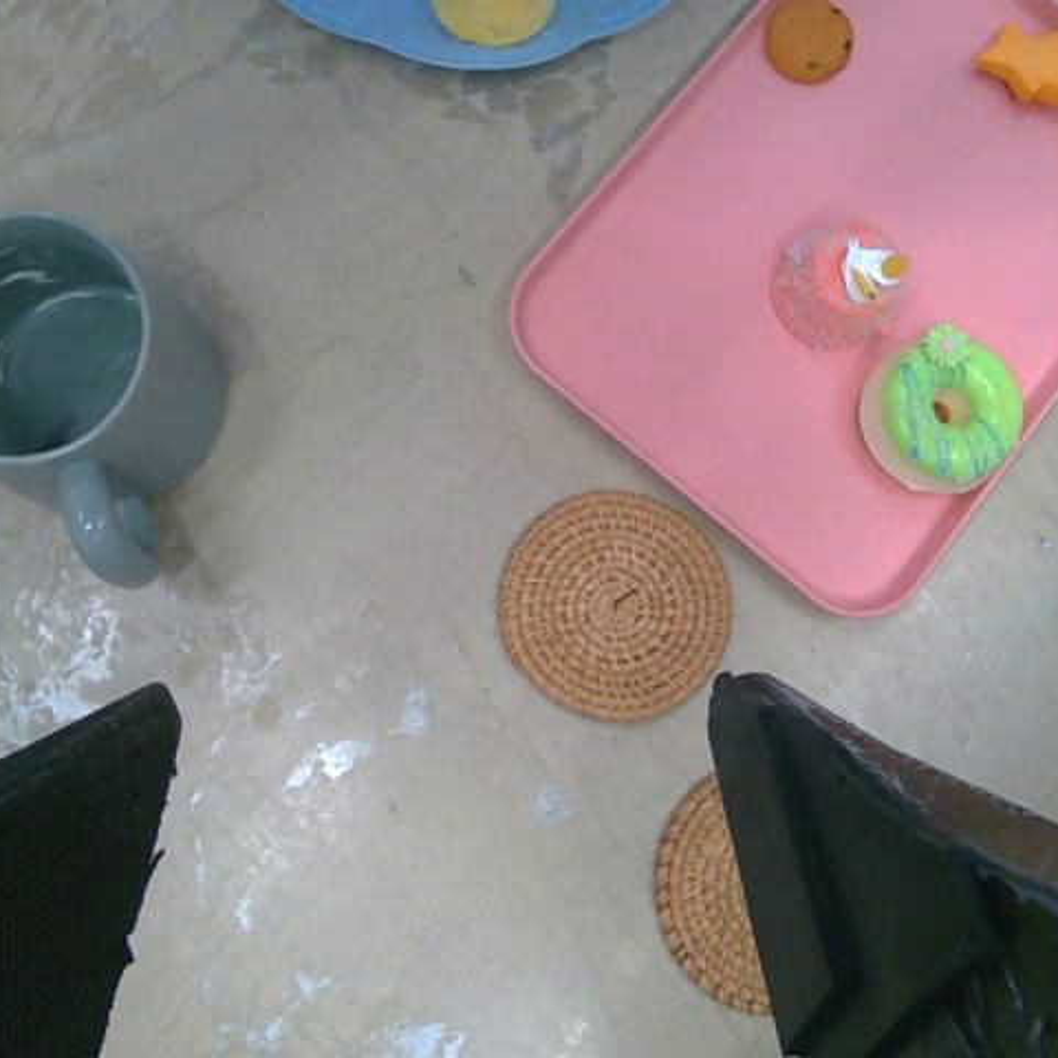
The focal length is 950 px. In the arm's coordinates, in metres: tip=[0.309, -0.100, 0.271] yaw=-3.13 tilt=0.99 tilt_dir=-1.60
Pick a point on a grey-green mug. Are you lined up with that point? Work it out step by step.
Grey-green mug: pixel (62, 375)
Going straight down, the gripper lands at: (454, 690)
Error right in the image ≈ -0.166 m
Error up in the image ≈ 0.129 m
Image right, in the arm's axes = (cos(yaw), sin(yaw)) = (cos(-3.13), sin(-3.13)) = (-1.000, -0.012)
Image up, in the arm's axes = (-sin(yaw), cos(yaw)) = (0.012, -1.000)
Move = error right · image right + error up · image up = -0.166 · (-1.000, -0.012) + 0.129 · (0.012, -1.000) = (0.168, -0.127) m
New position = tip + move = (0.309, -0.100) + (0.168, -0.127) = (0.477, -0.227) m
Length of the move = √(0.168² + (-0.127)²) = 0.211 m
Lined up (within 0.02 m)? 0.211 ≥ 0.02, so no
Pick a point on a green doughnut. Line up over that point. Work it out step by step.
Green doughnut: pixel (951, 395)
Going straight down, the gripper lands at: (454, 690)
Error right in the image ≈ 0.210 m
Error up in the image ≈ 0.125 m
Image right, in the arm's axes = (cos(yaw), sin(yaw)) = (cos(-3.13), sin(-3.13)) = (-1.000, -0.012)
Image up, in the arm's axes = (-sin(yaw), cos(yaw)) = (0.012, -1.000)
Move = error right · image right + error up · image up = 0.210 · (-1.000, -0.012) + 0.125 · (0.012, -1.000) = (-0.208, -0.128) m
New position = tip + move = (0.309, -0.100) + (-0.208, -0.128) = (0.101, -0.228) m
Length of the move = √((-0.208)² + (-0.128)²) = 0.244 m
Lined up already (within 0.02 m)? 0.244 ≥ 0.02, so no
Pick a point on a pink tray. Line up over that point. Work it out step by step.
Pink tray: pixel (763, 159)
Going straight down, the gripper lands at: (454, 690)
Error right in the image ≈ 0.141 m
Error up in the image ≈ 0.243 m
Image right, in the arm's axes = (cos(yaw), sin(yaw)) = (cos(-3.13), sin(-3.13)) = (-1.000, -0.012)
Image up, in the arm's axes = (-sin(yaw), cos(yaw)) = (0.012, -1.000)
Move = error right · image right + error up · image up = 0.141 · (-1.000, -0.012) + 0.243 · (0.012, -1.000) = (-0.138, -0.245) m
New position = tip + move = (0.309, -0.100) + (-0.138, -0.245) = (0.171, -0.345) m
Length of the move = √((-0.138)² + (-0.245)²) = 0.281 m
Lined up already (within 0.02 m)? 0.281 ≥ 0.02, so no
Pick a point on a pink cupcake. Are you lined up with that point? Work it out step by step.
Pink cupcake: pixel (840, 270)
Going straight down, the gripper lands at: (454, 690)
Error right in the image ≈ 0.163 m
Error up in the image ≈ 0.177 m
Image right, in the arm's axes = (cos(yaw), sin(yaw)) = (cos(-3.13), sin(-3.13)) = (-1.000, -0.012)
Image up, in the arm's axes = (-sin(yaw), cos(yaw)) = (0.012, -1.000)
Move = error right · image right + error up · image up = 0.163 · (-1.000, -0.012) + 0.177 · (0.012, -1.000) = (-0.161, -0.179) m
New position = tip + move = (0.309, -0.100) + (-0.161, -0.179) = (0.148, -0.279) m
Length of the move = √((-0.161)² + (-0.179)²) = 0.241 m
Lined up (within 0.02 m)? 0.241 ≥ 0.02, so no
